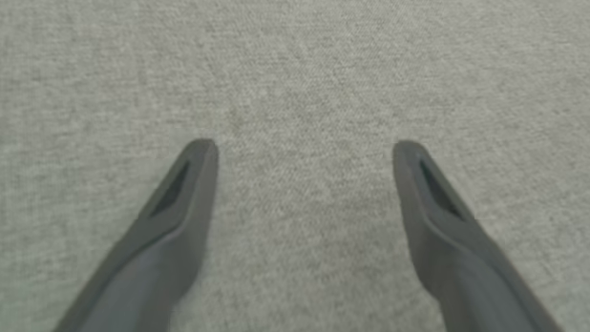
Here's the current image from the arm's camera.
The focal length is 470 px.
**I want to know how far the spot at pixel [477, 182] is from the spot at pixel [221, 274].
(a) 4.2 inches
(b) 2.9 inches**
b

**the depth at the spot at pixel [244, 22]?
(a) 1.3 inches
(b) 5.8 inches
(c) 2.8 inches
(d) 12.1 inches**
b

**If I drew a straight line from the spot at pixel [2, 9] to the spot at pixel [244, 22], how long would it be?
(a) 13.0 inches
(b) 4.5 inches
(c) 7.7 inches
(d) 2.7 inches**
d

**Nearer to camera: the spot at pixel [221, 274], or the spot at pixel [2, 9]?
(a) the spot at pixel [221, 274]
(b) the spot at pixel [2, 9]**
a

